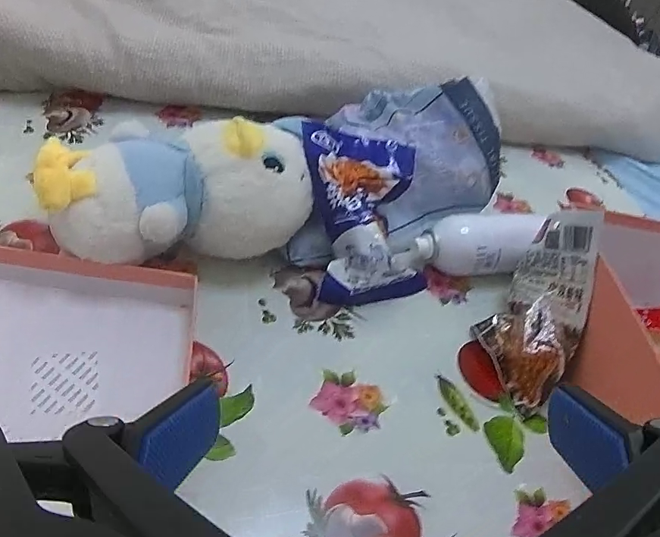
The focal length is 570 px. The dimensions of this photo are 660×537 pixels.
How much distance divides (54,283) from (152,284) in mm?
83

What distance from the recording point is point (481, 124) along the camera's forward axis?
535 millimetres

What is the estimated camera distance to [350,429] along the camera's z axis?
393 mm

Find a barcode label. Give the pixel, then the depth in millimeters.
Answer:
(576, 238), 453 millimeters

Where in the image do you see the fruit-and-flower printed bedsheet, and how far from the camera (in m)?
[355, 365], 0.439 m

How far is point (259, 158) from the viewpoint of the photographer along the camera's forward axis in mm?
444

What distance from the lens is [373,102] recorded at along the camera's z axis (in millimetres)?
564

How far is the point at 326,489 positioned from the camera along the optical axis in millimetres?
352

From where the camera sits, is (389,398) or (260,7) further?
(260,7)

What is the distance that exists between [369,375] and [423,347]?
0.203 feet

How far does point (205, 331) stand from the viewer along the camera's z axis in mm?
429

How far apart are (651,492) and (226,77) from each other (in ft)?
2.04

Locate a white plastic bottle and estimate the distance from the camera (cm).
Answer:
(484, 244), 51.2 cm

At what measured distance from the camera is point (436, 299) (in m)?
0.52

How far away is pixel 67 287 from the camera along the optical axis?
41.4cm

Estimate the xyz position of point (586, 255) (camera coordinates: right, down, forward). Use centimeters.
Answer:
(21.3, -1.0, 43.9)

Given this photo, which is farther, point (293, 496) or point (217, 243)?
point (217, 243)

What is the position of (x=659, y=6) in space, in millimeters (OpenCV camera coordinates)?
(1324, -1077, 1848)

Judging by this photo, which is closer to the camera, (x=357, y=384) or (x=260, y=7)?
(x=357, y=384)

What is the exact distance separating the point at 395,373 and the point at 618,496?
1.232ft

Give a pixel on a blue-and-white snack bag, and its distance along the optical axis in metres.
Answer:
(355, 183), 0.493 metres

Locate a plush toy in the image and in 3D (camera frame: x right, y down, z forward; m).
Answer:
[175,205], at (-0.117, -0.046, 0.414)
